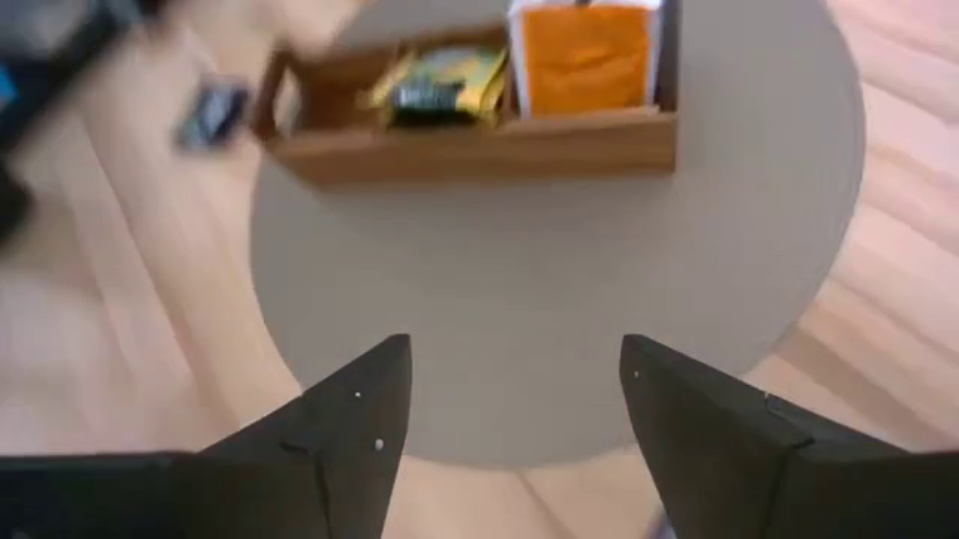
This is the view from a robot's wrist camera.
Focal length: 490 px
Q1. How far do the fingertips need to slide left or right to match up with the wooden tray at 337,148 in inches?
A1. left: 3.6

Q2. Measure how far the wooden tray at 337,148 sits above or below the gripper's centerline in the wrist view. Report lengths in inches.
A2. up: 1.0

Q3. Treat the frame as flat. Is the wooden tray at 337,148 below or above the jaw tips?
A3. above

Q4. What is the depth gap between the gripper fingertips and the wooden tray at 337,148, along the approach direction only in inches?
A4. 7.6

